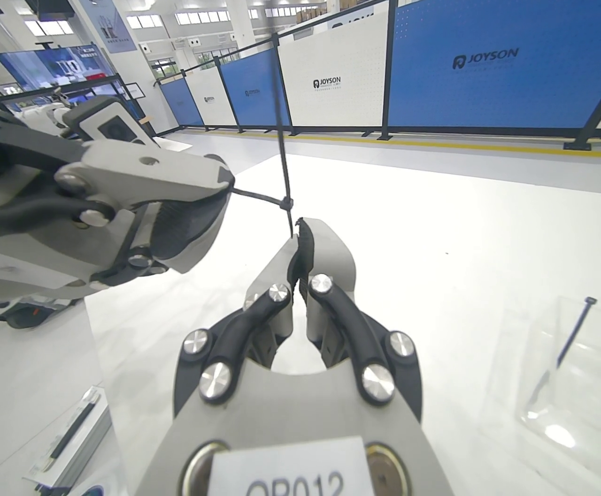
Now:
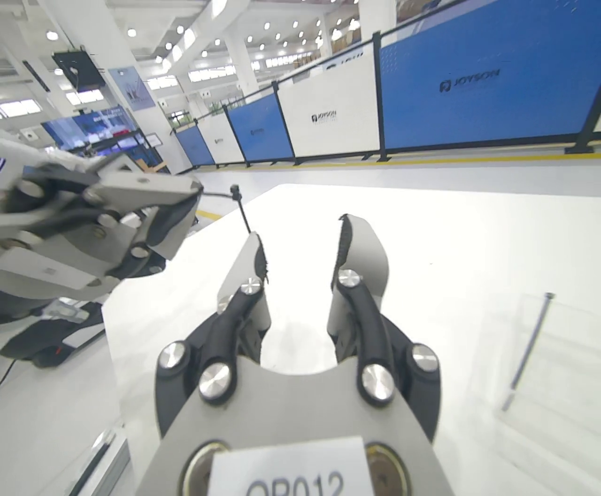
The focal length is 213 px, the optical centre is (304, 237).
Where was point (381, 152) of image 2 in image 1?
[383, 129]
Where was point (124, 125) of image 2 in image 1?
[100, 68]
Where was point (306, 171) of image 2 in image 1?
[303, 143]
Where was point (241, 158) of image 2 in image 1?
[233, 122]
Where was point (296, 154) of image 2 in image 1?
[294, 123]
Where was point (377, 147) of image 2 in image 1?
[379, 124]
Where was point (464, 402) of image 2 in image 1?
[484, 404]
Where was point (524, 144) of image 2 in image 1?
[526, 135]
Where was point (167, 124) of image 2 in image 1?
[150, 73]
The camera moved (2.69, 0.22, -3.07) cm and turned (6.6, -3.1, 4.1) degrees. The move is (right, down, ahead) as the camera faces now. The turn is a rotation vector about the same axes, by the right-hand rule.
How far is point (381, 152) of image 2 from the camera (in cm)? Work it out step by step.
Same point in image 1: (383, 129)
Lens distortion: small
With the camera's turn undone = (383, 129) rotated by (-6.6, 3.1, -4.1) degrees = (385, 151)
Disparity in x = 385 − 381 = 4 px, too small to triangulate
Depth by eye ≈ 245.6 cm
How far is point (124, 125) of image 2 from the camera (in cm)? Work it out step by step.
Same point in image 1: (100, 68)
Lens distortion: too large to triangulate
Depth by eye ≈ 381.1 cm
